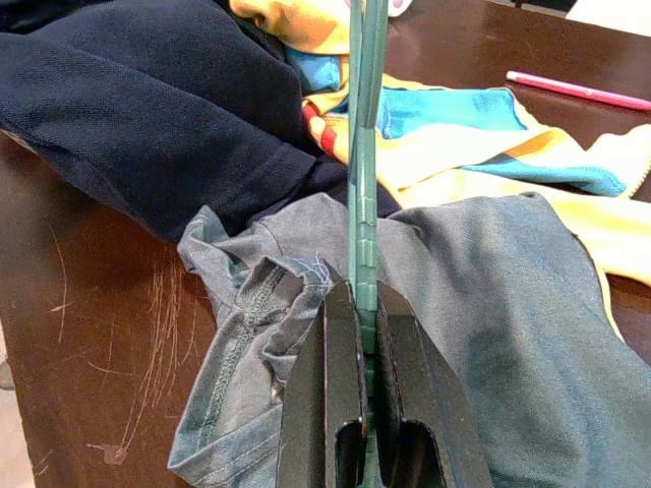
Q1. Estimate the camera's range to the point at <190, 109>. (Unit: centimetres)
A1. 21.3 centimetres from the camera.

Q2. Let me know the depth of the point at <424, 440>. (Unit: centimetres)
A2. The camera is 6.5 centimetres from the point at <424, 440>.

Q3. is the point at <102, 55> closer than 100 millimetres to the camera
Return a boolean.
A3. false

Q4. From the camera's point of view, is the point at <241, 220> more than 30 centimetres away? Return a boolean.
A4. false

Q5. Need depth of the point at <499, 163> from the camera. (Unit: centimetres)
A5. It's 28.6 centimetres away.

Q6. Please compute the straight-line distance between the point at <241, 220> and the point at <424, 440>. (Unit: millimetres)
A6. My estimate is 193 millimetres.

